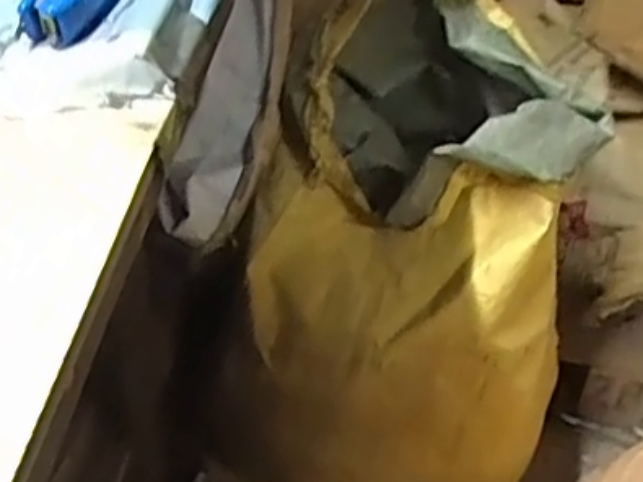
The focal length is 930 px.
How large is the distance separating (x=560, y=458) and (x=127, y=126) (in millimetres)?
835

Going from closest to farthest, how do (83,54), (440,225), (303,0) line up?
(83,54)
(440,225)
(303,0)

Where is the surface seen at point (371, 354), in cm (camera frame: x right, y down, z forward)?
(4.9, 10.9, 90.4)

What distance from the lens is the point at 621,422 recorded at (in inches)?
45.54

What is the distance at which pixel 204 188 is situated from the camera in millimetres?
848

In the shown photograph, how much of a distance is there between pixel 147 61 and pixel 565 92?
1.774 feet

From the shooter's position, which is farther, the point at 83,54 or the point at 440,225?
the point at 440,225

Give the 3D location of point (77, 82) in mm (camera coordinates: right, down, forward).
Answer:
(-118, -77, 450)

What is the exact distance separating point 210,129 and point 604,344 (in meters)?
0.555

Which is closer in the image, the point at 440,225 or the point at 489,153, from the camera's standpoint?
the point at 489,153

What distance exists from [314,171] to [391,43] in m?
0.199

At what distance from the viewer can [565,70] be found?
114.4 centimetres

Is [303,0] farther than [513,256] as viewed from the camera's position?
Yes

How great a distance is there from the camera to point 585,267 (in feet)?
3.687

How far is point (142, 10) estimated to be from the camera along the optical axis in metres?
0.479

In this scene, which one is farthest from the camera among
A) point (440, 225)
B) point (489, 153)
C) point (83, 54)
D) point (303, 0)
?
point (303, 0)

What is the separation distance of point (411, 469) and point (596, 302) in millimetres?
312

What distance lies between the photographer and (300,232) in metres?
0.908

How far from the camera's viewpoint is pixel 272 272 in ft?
3.029

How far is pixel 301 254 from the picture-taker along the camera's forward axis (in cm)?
91.7

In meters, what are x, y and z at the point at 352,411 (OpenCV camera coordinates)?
(0.031, 0.169, 0.927)

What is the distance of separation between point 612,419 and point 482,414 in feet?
0.955

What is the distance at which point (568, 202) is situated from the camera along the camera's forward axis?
1154mm
